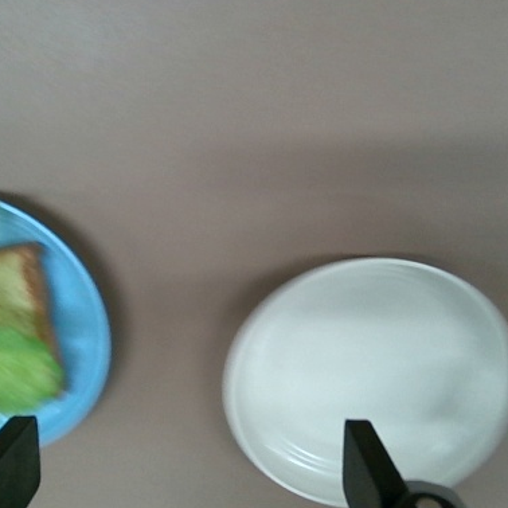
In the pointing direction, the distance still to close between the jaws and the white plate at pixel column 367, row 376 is 0.20 m.
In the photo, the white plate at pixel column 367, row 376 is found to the right of the gripper.
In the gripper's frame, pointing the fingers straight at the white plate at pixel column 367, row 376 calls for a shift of 0.11 m to the right and 0.06 m down.
